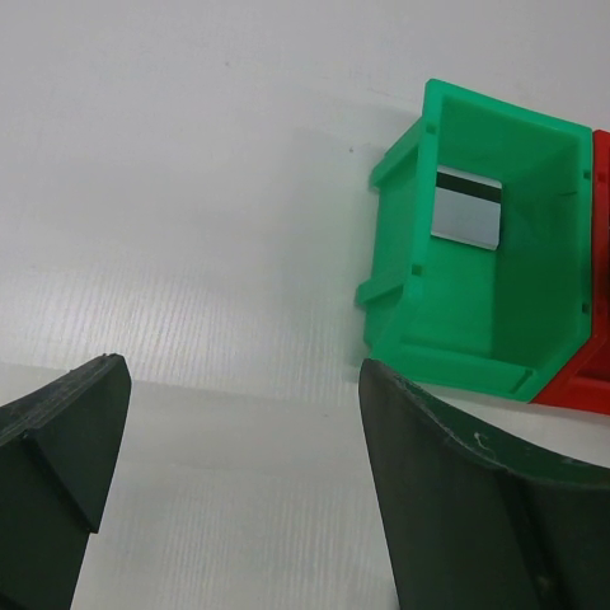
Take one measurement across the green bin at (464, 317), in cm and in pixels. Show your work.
True size ≈ 18.1 cm
Edge pixels: (464, 388), (499, 101)
Size in pixels = √((499 − 464)² + (388 − 101)²) = 289 px
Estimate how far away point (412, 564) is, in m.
0.10
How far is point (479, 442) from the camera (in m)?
0.08
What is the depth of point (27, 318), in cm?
30.2
